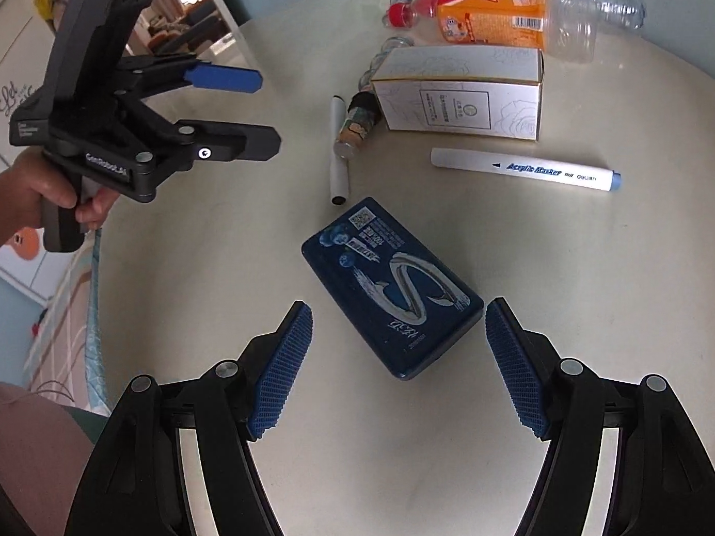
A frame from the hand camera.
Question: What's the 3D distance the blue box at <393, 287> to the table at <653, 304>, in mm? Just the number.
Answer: 136

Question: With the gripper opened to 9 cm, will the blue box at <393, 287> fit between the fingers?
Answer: yes

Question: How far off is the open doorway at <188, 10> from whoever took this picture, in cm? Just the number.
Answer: 279.1

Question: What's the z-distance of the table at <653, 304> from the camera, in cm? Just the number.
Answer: 12.2

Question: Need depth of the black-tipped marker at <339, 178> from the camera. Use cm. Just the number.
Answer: 20.7

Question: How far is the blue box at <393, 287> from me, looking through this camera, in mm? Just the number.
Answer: 143

